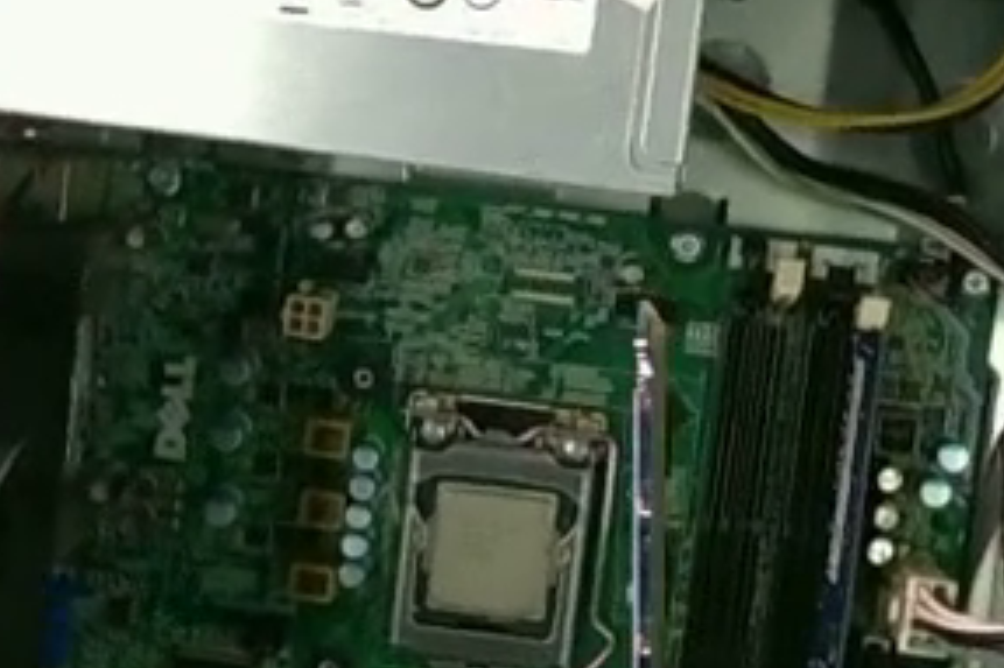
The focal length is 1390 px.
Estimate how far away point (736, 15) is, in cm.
35.5
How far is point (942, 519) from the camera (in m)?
0.347
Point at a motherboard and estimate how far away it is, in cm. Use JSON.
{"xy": [341, 592], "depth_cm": 35.0}
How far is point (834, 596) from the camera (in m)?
0.336
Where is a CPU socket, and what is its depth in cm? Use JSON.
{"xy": [495, 522], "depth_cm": 34.3}
